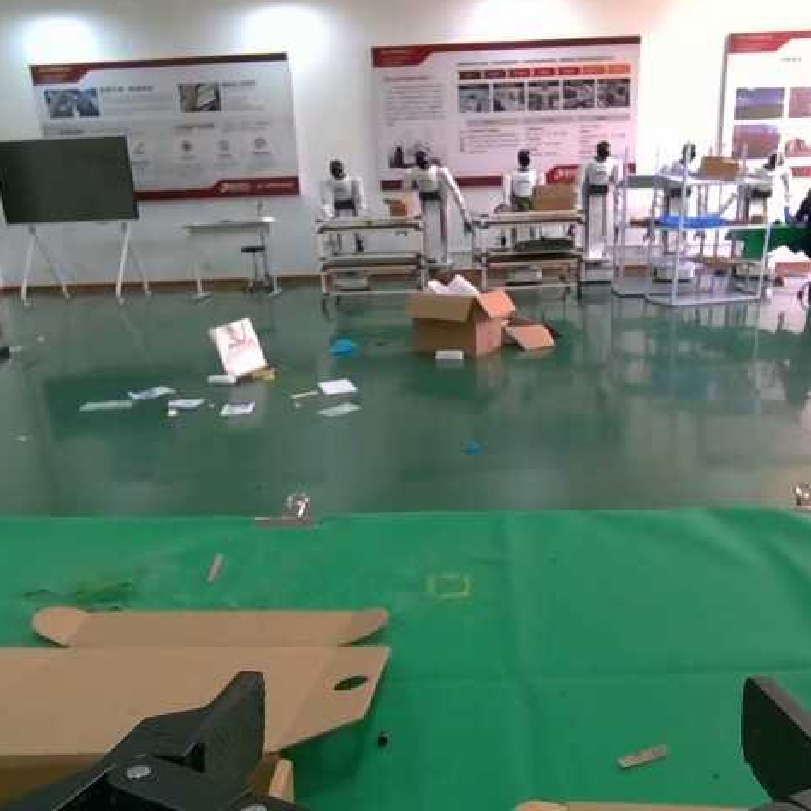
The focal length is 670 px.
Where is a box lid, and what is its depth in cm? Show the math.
Pixel: (71, 627)
Edge pixels: (35, 626), (382, 626)
Size in the image = 382 − 35 = 347 px
Physical size ≈ 30.3 cm
Distance from the camera = focal length × physical size / size in the image = 670 × 30.3 / 347 = 58.5 cm
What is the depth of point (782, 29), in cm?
670.9
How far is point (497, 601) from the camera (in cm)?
60.5
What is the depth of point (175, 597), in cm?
62.4
